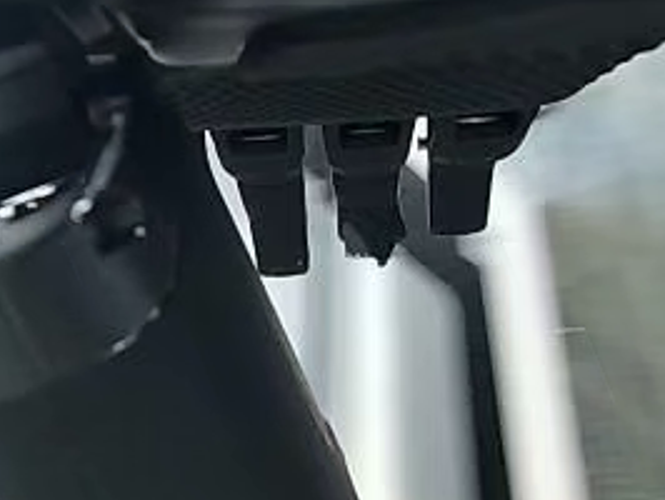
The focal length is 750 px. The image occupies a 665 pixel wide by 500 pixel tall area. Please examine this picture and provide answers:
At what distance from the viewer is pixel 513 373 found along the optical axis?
27.89 inches

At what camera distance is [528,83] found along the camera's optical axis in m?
0.074

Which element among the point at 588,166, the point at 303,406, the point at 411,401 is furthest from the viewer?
the point at 588,166

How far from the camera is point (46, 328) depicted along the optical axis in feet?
0.211

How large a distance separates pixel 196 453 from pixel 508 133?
0.061 meters

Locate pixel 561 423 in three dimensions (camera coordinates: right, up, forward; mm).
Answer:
(216, -167, 739)

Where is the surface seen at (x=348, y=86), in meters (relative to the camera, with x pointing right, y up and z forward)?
(0.001, 0.016, 0.075)

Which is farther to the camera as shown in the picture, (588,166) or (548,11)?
(588,166)

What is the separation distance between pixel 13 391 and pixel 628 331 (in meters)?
0.762

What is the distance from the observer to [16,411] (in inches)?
2.64

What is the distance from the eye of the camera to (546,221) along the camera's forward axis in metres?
0.917

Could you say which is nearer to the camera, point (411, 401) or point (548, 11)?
point (548, 11)

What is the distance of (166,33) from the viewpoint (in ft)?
0.200

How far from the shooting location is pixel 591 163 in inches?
35.87

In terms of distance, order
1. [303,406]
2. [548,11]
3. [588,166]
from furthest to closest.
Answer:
[588,166]
[303,406]
[548,11]

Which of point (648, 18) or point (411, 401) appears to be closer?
point (648, 18)

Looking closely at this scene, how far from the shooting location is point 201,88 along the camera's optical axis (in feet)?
0.231

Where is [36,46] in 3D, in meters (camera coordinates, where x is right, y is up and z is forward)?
(-0.024, 0.016, 0.061)

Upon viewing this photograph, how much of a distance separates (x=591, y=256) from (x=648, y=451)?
0.230 m

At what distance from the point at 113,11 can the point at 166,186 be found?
0.055 ft

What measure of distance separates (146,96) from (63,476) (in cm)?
3.7

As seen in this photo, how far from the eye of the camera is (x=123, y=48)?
0.063 meters
